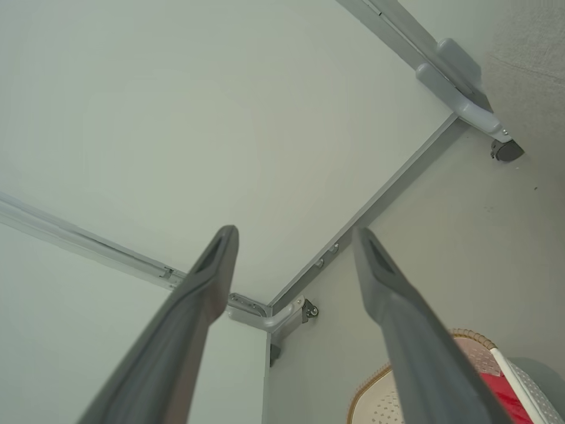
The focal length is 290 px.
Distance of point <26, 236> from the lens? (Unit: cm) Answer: 80.7 cm.
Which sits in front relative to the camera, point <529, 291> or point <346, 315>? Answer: Point <529, 291>.
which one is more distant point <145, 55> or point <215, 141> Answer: Point <215, 141>.
